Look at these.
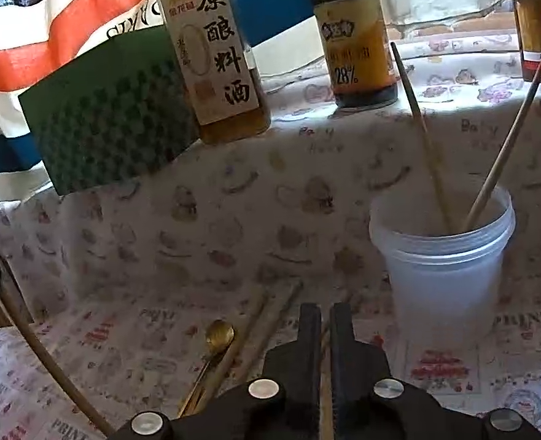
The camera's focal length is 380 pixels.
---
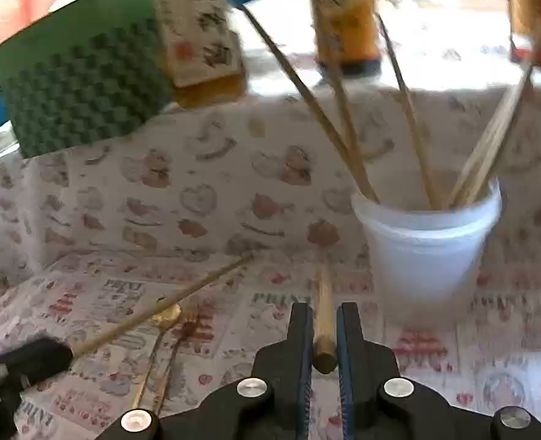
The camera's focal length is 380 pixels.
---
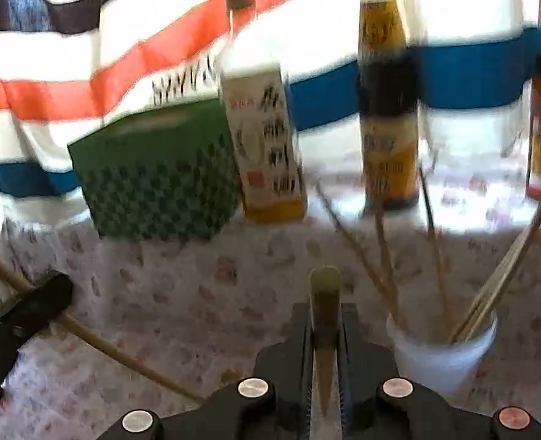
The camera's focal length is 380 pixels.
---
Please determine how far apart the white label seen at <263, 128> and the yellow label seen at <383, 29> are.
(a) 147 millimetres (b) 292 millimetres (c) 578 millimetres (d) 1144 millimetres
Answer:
a
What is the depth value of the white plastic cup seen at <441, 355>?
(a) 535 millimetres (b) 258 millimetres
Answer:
b
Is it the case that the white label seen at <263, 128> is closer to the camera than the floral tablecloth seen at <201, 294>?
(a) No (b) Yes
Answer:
b
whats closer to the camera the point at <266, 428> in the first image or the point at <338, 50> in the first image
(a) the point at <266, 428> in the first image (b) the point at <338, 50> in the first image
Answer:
a
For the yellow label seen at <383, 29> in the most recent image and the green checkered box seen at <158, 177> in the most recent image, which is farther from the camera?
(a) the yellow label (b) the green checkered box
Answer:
b
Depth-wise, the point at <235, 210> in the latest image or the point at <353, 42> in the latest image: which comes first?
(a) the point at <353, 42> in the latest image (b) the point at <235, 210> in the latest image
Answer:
a
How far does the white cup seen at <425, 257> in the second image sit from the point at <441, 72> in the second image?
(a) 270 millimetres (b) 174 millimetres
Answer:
b
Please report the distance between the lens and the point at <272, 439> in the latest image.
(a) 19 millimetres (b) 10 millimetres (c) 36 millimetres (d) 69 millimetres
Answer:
d
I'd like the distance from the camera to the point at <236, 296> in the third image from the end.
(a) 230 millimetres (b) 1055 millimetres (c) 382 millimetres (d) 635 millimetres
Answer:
c
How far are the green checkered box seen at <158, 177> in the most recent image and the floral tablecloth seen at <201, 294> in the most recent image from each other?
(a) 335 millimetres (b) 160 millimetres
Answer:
b
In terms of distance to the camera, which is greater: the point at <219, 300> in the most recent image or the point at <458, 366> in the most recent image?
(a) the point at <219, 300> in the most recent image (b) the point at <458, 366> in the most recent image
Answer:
a
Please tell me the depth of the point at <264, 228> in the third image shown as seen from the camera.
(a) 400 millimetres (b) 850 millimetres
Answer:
a
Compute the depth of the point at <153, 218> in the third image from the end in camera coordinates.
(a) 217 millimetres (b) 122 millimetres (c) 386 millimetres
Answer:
c
